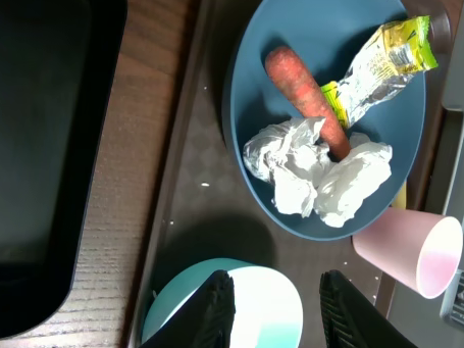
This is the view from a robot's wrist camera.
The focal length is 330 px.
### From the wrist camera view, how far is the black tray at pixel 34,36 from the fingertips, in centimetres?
17.8 cm.

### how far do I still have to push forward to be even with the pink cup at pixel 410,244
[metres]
0.156 m.

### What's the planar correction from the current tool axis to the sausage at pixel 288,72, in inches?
Right: 0.4 in / up: 1.2 in.

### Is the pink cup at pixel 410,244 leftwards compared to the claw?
No.

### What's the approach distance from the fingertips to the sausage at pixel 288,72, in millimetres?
172 mm.

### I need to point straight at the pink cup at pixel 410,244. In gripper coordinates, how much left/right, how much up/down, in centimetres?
Right: 11.8 cm / down: 11.0 cm.

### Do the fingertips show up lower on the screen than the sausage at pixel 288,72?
Yes.

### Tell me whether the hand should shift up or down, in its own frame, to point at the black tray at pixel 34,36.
Up.

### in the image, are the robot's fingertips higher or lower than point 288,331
Higher.

